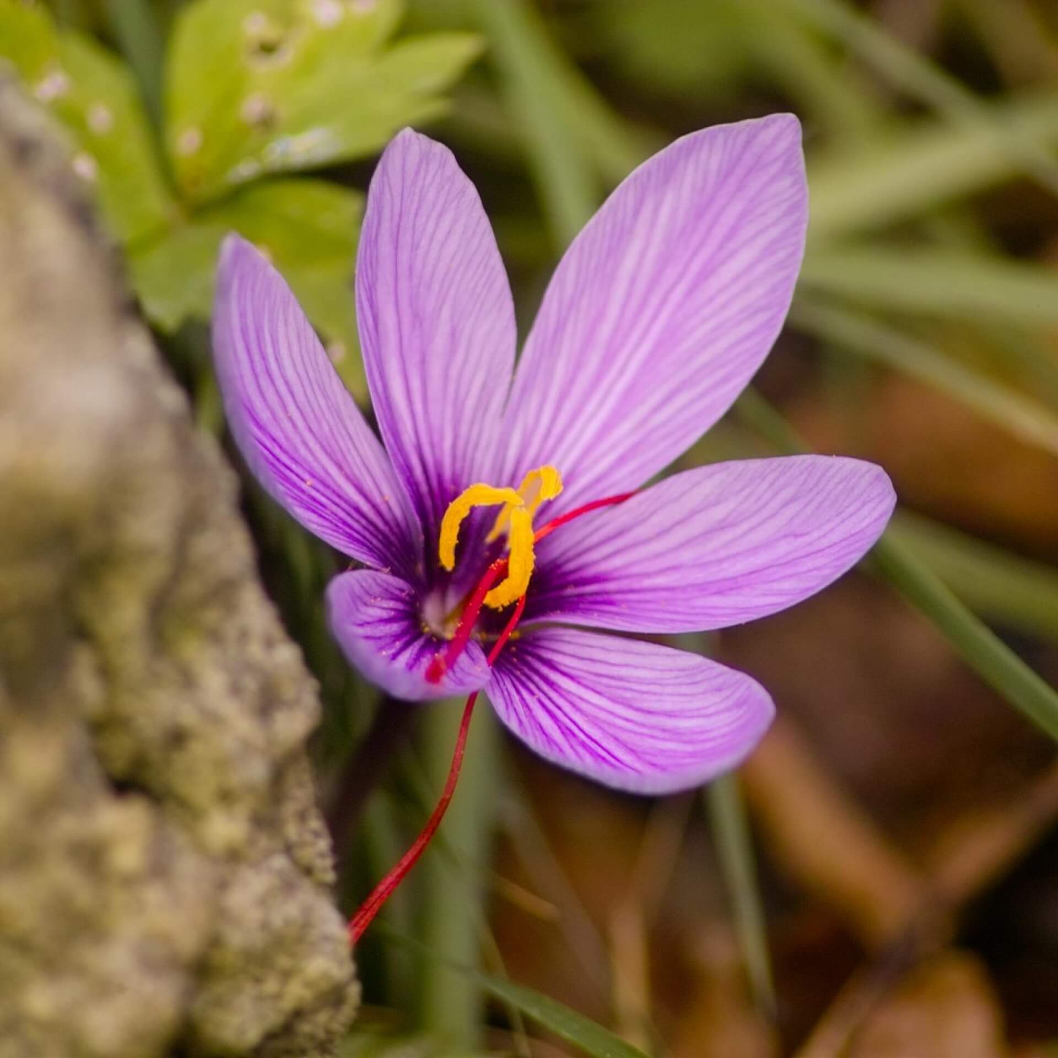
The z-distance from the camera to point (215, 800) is 15 centimeters.
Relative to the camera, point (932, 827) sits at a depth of 28 centimeters.
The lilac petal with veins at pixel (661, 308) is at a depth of 19 centimeters.
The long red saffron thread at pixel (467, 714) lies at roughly 17 centimeters from the camera.
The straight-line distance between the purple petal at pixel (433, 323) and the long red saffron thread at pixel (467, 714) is 4 centimeters.
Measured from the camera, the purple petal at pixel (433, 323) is 19 centimeters away.
